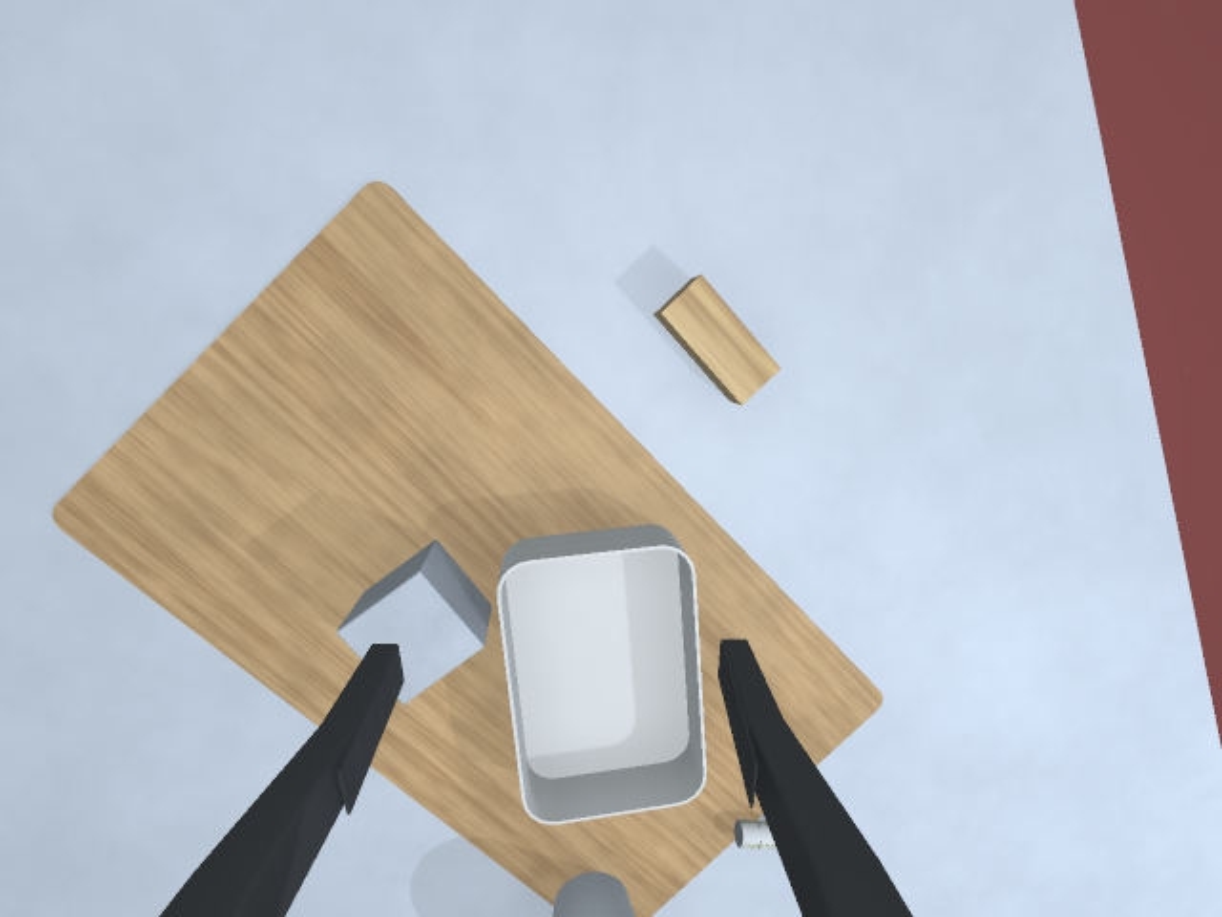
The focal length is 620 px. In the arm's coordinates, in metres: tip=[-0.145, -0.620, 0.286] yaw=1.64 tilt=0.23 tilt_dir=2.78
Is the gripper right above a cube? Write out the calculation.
Cube: at (421, 618)
Spot straight below the gripper: (547, 453)
Gap right in the image ≈ -0.074 m
Gap up in the image ≈ -0.082 m
Image right, in the arm's axes = (cos(yaw), sin(yaw)) = (cos(1.64), sin(1.64)) = (-0.069, 0.998)
Image up, in the arm's axes = (-sin(yaw), cos(yaw)) = (-0.998, -0.069)
Move = gap right × image right + gap up × image up = -0.074 × (-0.069, 0.998) + (-0.082) × (-0.998, -0.069) = (0.087, -0.068) m
Goal = tip + move = (-0.145, -0.620) + (0.087, -0.068) = (-0.058, -0.688) m
Distance to move = √(0.087² + (-0.068)²) = 0.110 m
Lined up (within 0.02 m)? 0.110 ≥ 0.02, so no
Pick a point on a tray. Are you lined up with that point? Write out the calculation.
Tray: at (602, 673)
Spot straight below the gripper: (547, 453)
Gap right in the image ≈ 0.033 m
Gap up in the image ≈ -0.156 m
Image right, in the arm's axes = (cos(yaw), sin(yaw)) = (cos(1.64), sin(1.64)) = (-0.069, 0.998)
Image up, in the arm's axes = (-sin(yaw), cos(yaw)) = (-0.998, -0.069)
Move = gap right × image right + gap up × image up = 0.033 × (-0.069, 0.998) + (-0.156) × (-0.998, -0.069) = (0.153, 0.044) m
Goal = tip + move = (-0.145, -0.620) + (0.153, 0.044) = (0.008, -0.576) m
Distance to move = √(0.153² + 0.044²) = 0.159 m
Lined up (within 0.02 m)? 0.159 ≥ 0.02, so no
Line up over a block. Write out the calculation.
Block: at (716, 341)
Spot straight below the gripper: (547, 453)
Gap right in the image ≈ 0.102 m
Gap up in the image ≈ 0.070 m
Image right, in the arm's axes = (cos(yaw), sin(yaw)) = (cos(1.64), sin(1.64)) = (-0.069, 0.998)
Image up, in the arm's axes = (-sin(yaw), cos(yaw)) = (-0.998, -0.069)
Move = gap right × image right + gap up × image up = 0.102 × (-0.069, 0.998) + 0.070 × (-0.998, -0.069) = (-0.077, 0.097) m
Goal = tip + move = (-0.145, -0.620) + (-0.077, 0.097) = (-0.222, -0.523) m
Distance to move = √((-0.077)² + 0.097²) = 0.124 m
Lined up before the move (within 0.02 m)? 0.124 ≥ 0.02, so no
